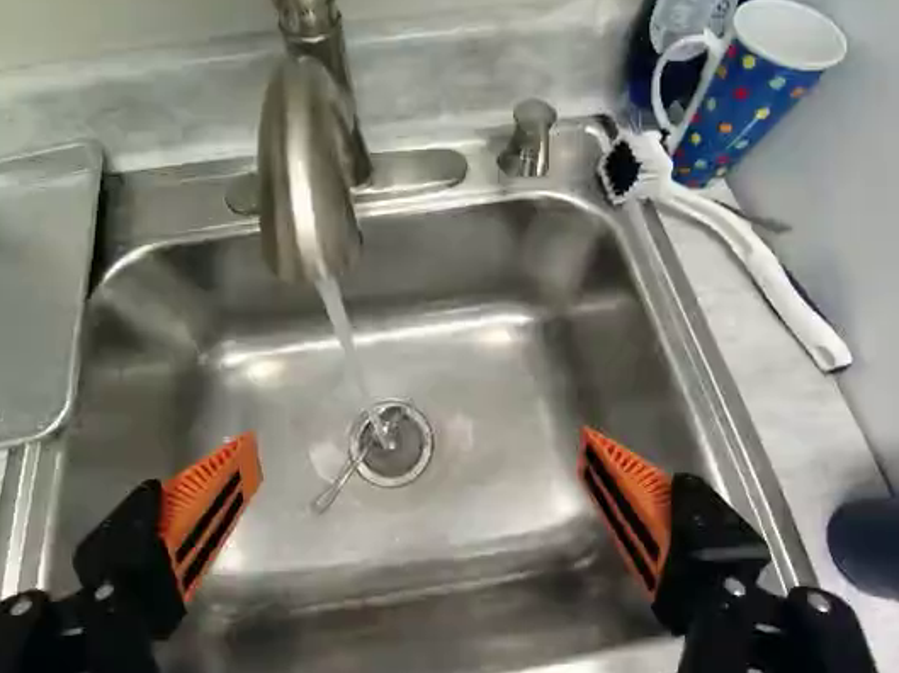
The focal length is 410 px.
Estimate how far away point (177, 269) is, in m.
0.441
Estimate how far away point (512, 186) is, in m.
0.439
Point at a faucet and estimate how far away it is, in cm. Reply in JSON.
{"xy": [310, 155], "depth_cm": 19.3}
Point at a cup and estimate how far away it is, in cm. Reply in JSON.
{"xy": [779, 48], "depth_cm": 30.7}
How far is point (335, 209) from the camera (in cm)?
19.8
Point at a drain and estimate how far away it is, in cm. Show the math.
Pixel: (393, 466)
Edge pixels: (350, 444), (432, 444)
Span in the image = 432 - 350 = 82 px
True span ≈ 11.0 cm
Depth = focal length * true span / span in the image = 410 * 11.0 / 82 = 55.0 cm
